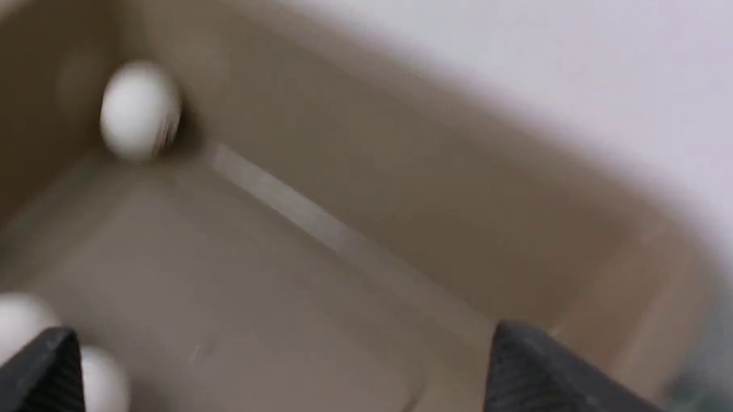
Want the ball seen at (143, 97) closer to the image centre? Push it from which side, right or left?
left

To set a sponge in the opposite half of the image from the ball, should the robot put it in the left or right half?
right

